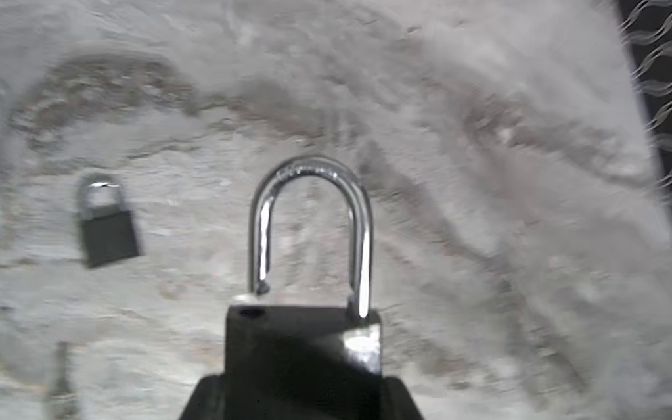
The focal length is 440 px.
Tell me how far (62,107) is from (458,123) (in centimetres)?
35.4

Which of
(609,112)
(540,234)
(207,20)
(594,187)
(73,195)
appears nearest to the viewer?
(73,195)

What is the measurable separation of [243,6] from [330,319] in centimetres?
32.5

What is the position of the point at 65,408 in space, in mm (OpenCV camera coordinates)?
(-152, 102, 249)

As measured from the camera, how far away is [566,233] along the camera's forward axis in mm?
502

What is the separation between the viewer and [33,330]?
24.7cm

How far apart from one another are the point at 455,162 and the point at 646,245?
0.991 feet

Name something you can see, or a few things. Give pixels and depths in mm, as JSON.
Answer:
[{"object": "silver shackle", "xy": [362, 248], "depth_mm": 97}, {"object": "loose key", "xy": [58, 409], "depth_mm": 248}, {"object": "black padlock", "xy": [304, 368], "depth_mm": 91}]

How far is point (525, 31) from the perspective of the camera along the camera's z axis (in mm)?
546

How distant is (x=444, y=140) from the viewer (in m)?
0.439

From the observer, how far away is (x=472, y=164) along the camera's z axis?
1.481 feet

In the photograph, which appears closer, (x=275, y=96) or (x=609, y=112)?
(x=275, y=96)

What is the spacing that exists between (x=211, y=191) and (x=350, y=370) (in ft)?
0.797

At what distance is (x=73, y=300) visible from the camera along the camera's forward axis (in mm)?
259

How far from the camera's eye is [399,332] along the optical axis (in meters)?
0.371

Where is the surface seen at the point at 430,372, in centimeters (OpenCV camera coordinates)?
(7.4, 11.9, 37.9)

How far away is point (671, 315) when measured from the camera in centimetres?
56.4

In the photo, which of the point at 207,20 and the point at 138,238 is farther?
the point at 207,20
